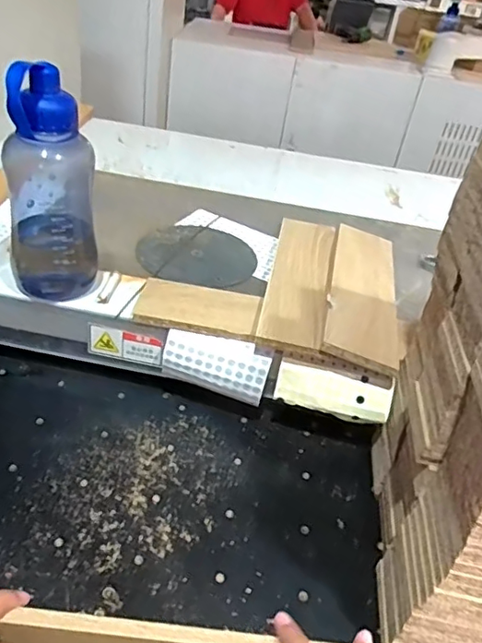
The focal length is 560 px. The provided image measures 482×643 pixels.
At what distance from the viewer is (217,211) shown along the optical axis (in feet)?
3.247

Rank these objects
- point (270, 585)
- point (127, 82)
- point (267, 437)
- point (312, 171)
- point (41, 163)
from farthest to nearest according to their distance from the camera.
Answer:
point (127, 82) > point (312, 171) > point (267, 437) > point (41, 163) > point (270, 585)

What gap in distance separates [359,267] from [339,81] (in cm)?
174.0

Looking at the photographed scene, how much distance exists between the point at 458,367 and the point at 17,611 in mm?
397

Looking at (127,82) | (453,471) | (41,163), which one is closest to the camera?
(453,471)

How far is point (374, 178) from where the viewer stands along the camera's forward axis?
3.842ft

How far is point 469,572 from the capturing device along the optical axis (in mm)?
441

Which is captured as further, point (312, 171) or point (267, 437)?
point (312, 171)

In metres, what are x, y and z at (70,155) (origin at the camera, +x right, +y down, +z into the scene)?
(-0.200, -0.193, 0.645)

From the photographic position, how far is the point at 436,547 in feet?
1.549

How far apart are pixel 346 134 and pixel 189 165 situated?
145.6 centimetres

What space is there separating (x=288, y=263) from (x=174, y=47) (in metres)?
1.863

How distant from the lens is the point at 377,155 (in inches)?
96.04

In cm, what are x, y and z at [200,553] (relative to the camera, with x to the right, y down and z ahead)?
(-4.2, 23.8, 56.5)

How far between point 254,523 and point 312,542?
0.064 meters

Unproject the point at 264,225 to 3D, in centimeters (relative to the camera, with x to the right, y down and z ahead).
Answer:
(3.8, -16.7, 98.6)

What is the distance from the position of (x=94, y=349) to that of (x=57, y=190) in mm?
215

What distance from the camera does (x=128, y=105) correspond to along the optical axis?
7.466ft

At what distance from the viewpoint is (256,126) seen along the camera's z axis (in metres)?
2.407

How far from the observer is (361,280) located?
2.585 feet

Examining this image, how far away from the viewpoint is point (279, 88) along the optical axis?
2323 mm

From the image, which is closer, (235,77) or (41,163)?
(41,163)
